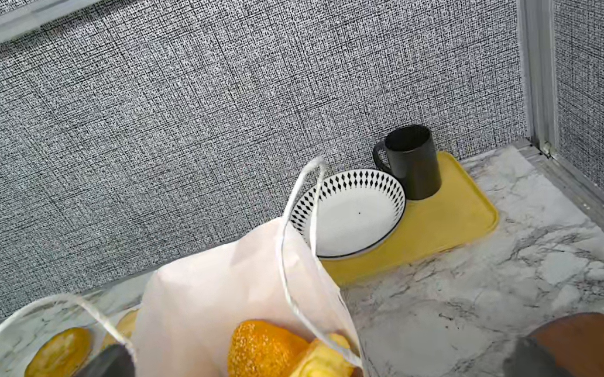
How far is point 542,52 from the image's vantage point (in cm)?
63.4

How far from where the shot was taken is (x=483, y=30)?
64.9 cm

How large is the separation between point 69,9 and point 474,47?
65.0 cm

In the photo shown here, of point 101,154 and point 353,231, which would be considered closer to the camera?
point 353,231

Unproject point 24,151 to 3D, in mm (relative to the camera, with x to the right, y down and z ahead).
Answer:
(-500, -66, 727)

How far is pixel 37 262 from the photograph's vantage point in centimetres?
85.6

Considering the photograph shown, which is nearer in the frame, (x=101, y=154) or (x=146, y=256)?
(x=101, y=154)

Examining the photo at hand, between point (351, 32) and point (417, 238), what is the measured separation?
0.34 metres

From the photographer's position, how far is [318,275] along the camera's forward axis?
0.30 m

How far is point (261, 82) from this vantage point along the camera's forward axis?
2.235 feet

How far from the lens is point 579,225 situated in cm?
54.4

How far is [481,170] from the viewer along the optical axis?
707 millimetres

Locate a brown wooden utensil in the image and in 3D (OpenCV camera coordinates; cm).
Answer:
(603,363), at (30.6, 16.4, 40.4)

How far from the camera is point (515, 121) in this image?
28.95 inches

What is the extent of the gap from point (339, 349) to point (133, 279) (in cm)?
64.1

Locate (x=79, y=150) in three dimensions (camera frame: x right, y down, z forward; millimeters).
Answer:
(-405, -69, 733)

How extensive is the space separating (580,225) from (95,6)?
30.71 inches

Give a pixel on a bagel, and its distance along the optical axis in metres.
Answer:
[59,357], 0.649 metres

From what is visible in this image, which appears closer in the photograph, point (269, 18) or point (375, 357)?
point (375, 357)
